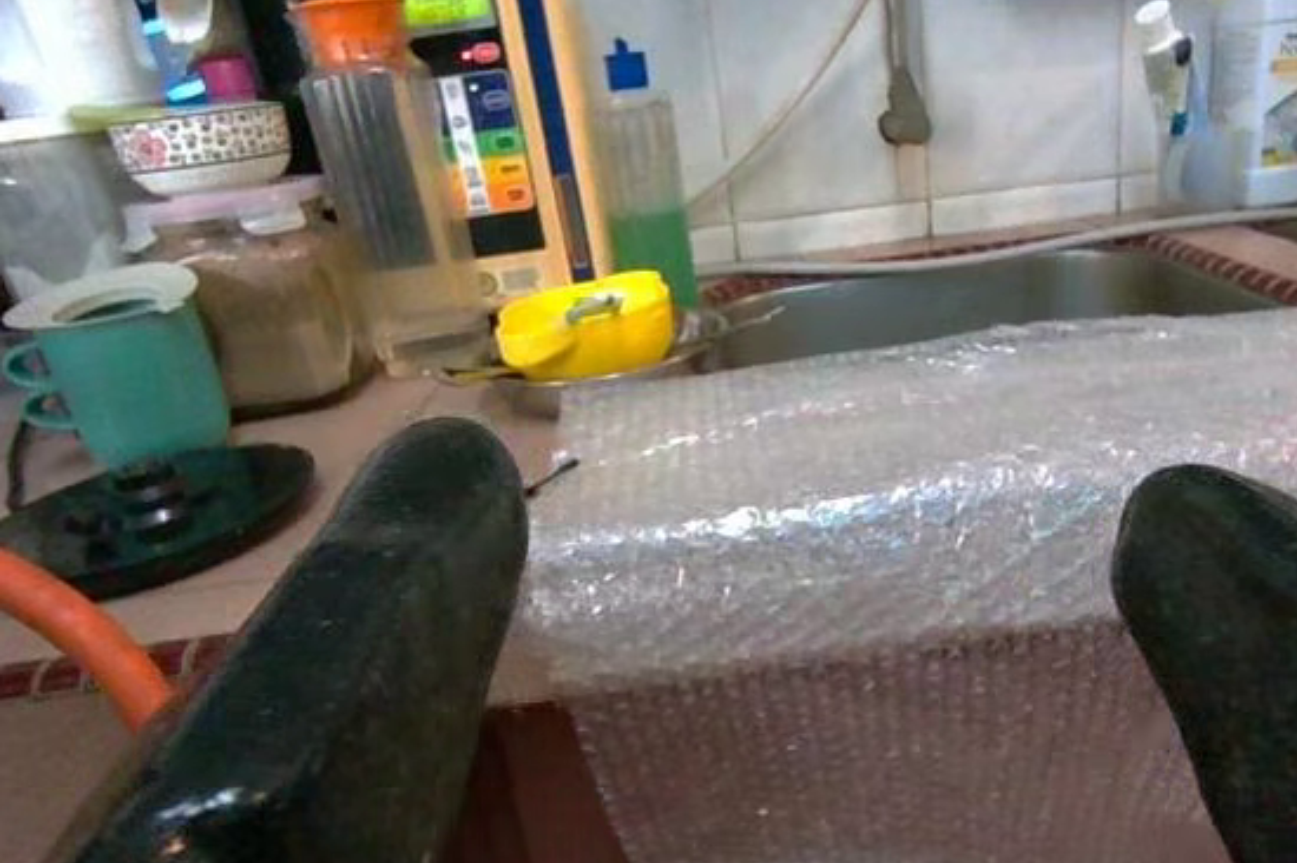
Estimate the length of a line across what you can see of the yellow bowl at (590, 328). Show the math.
Physical span ≈ 10.6 cm
Edge pixels: (501, 347), (673, 312)
Apparent span = √((673 − 501)² + (347 − 312)²) = 176 px
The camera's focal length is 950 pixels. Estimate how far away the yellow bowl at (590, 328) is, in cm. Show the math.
Depth = focal length × physical span ÷ apparent span = 950 × 10.6 ÷ 176 = 57.2 cm
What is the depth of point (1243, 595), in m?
0.078
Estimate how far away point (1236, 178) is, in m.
0.844
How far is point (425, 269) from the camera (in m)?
0.678
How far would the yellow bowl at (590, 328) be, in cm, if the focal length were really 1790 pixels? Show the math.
Depth = focal length × physical span ÷ apparent span = 1790 × 10.6 ÷ 176 = 107.8 cm
